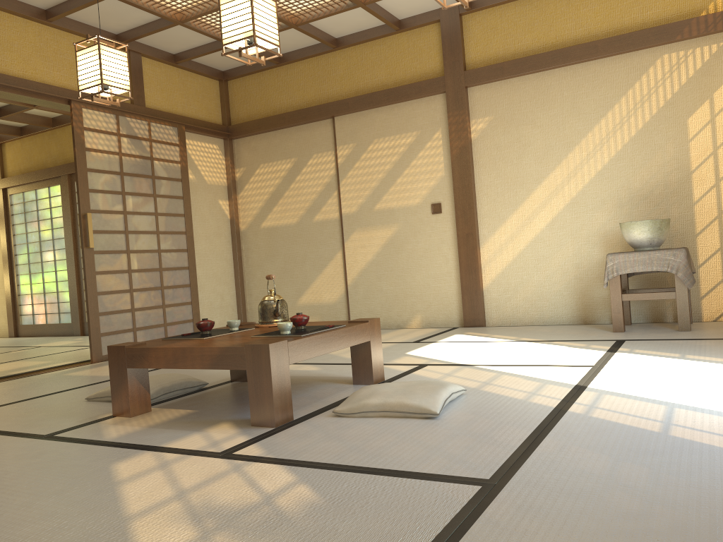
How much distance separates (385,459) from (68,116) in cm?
805

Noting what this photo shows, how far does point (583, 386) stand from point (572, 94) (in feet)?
10.8

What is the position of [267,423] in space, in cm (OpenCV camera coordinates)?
(-39, 64, 262)

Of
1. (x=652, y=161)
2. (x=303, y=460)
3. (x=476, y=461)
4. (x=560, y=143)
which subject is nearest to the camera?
(x=476, y=461)

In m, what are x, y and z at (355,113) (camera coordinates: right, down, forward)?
(-0.06, -1.62, 6.42)

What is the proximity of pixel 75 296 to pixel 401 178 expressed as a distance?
5.12m

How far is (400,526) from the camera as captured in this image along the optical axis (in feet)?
5.00

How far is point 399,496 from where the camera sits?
1724 millimetres

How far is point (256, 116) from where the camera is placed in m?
7.03

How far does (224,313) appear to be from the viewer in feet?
23.0

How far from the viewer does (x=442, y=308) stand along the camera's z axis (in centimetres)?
604

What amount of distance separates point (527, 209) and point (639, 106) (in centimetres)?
122

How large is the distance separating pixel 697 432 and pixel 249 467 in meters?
1.50

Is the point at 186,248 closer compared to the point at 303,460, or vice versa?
the point at 303,460

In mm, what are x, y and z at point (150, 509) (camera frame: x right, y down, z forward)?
(-601, 677, 1778)

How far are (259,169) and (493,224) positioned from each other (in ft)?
9.22

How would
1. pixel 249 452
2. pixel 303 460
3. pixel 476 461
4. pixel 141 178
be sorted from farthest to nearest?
pixel 141 178, pixel 249 452, pixel 303 460, pixel 476 461

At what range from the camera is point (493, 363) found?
12.3 ft

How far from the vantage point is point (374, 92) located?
621 cm

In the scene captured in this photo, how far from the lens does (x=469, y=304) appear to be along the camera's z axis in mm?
5827

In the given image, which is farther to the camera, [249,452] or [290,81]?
[290,81]

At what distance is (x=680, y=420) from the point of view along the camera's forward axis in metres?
2.24
